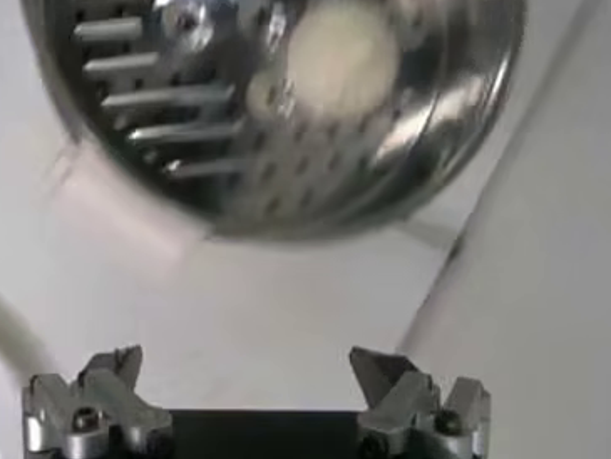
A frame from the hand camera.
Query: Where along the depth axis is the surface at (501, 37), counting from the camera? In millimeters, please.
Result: 366
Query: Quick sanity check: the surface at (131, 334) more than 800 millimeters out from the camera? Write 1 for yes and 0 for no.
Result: 0
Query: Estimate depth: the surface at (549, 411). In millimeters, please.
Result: 637
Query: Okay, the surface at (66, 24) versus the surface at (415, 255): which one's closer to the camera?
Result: surface at (66, 24)
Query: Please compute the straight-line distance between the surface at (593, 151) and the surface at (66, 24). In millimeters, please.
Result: 581
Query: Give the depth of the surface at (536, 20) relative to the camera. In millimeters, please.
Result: 646
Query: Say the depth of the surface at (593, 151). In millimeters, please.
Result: 665
